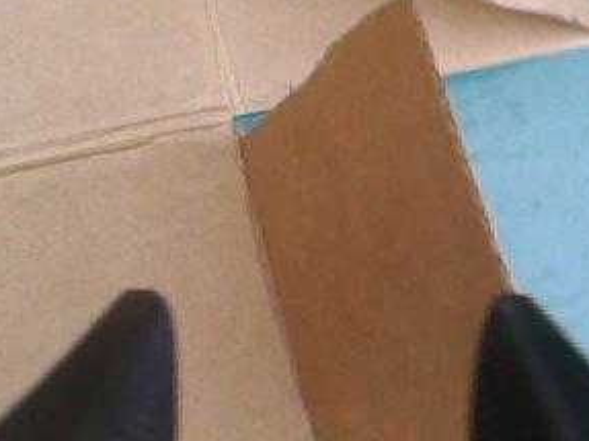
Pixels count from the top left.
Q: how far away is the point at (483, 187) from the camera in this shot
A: ~25.8 cm
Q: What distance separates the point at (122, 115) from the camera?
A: ~23.9 cm
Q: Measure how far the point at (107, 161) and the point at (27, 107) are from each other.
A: ~2.2 cm
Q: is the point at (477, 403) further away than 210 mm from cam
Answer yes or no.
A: No
